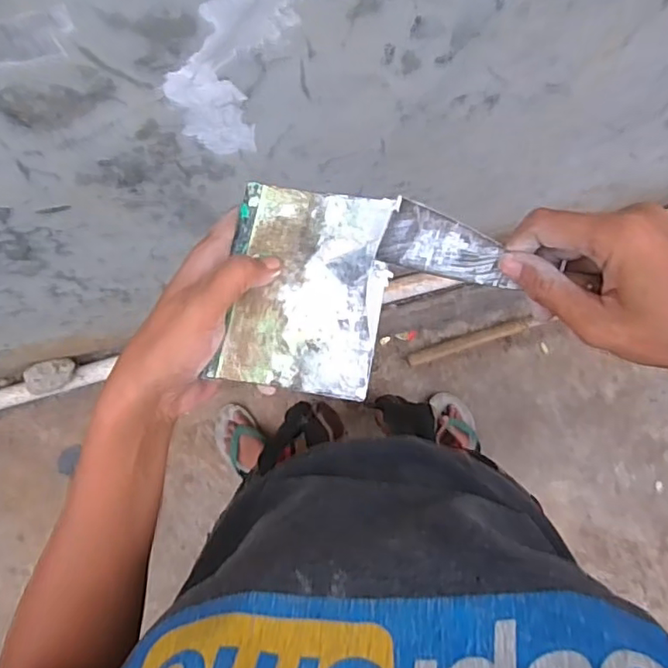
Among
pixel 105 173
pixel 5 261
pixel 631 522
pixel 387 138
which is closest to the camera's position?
pixel 105 173

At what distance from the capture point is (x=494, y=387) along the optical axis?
4.516 feet

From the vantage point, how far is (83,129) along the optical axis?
0.418m

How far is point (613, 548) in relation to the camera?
1.347 m

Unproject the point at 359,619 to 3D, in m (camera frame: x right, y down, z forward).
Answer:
(0.011, 0.119, 0.248)

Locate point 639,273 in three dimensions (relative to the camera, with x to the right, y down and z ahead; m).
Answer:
(0.139, -0.028, 0.270)

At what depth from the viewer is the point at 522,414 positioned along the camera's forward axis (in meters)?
1.368

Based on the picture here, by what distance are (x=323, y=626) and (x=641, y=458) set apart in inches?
50.76

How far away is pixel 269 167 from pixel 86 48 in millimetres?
242

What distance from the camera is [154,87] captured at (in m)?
0.389

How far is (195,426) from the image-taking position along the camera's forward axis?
4.566 ft

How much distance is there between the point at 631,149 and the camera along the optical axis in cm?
80.1

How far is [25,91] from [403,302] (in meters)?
1.055

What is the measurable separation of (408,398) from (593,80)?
900 mm

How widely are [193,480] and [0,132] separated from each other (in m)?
1.088

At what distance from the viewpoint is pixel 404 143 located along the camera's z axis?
58.5cm

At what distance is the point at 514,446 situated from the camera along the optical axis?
1368 mm

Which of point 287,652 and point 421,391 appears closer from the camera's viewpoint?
point 287,652

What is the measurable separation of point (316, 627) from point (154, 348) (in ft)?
0.503

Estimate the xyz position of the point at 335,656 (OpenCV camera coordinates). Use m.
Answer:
(0.001, 0.128, 0.234)

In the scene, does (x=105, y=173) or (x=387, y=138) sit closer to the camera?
(x=105, y=173)

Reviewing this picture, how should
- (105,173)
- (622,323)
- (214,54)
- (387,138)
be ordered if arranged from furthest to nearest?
(387,138) → (105,173) → (214,54) → (622,323)

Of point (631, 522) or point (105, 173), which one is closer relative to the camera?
point (105, 173)
